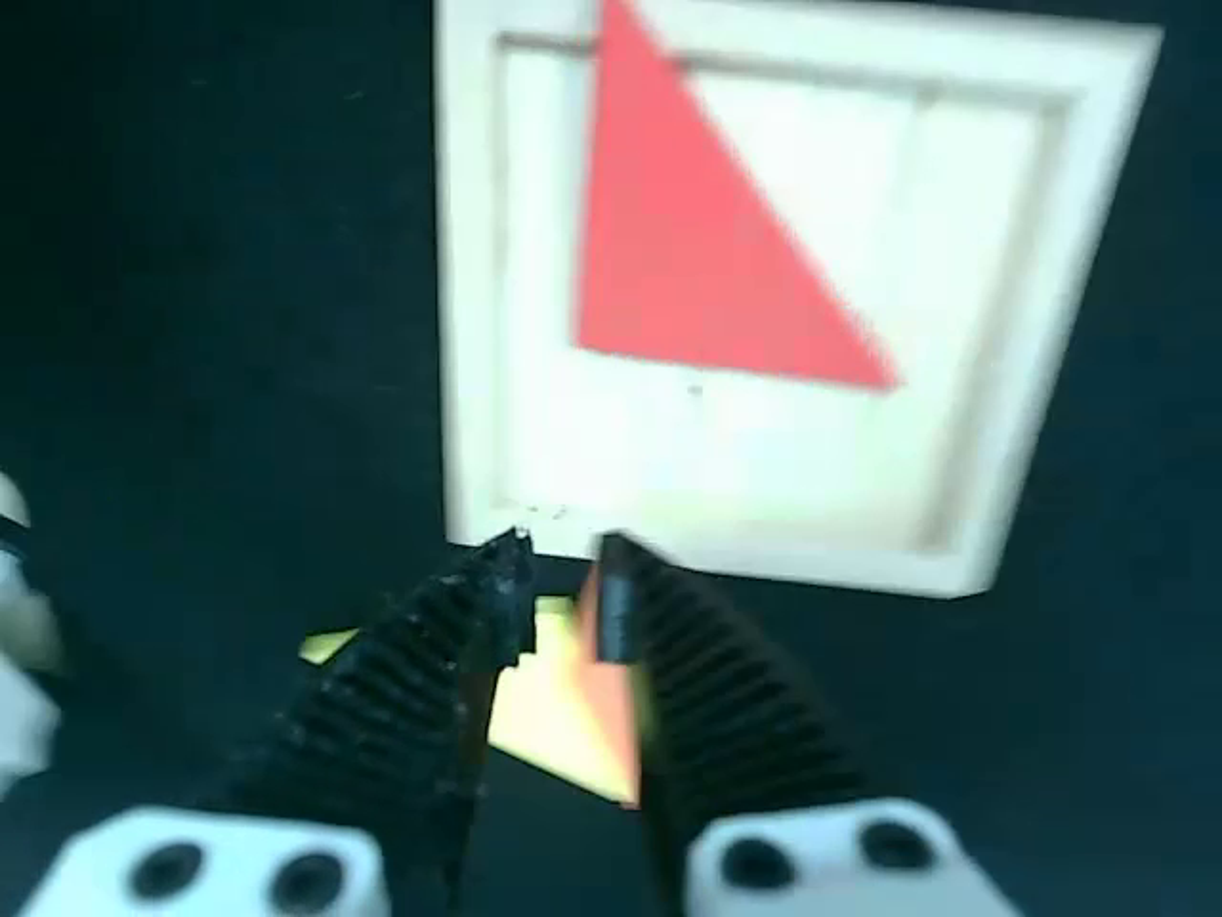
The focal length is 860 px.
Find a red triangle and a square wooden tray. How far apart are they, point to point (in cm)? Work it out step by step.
Red triangle: at (697, 268), depth ≈ 17.6 cm
Square wooden tray: at (478, 287), depth ≈ 18.3 cm
Offset in the image plane ≈ 4.6 cm
Depth offset = 18.3 - 17.6 = 0.7 cm
Straight-line distance = √(offset in the image plane² + depth offset²) = √(4.6² + 0.7²) = 4.7 cm
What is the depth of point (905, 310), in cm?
18.6
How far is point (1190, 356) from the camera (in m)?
0.190
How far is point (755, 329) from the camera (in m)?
0.183
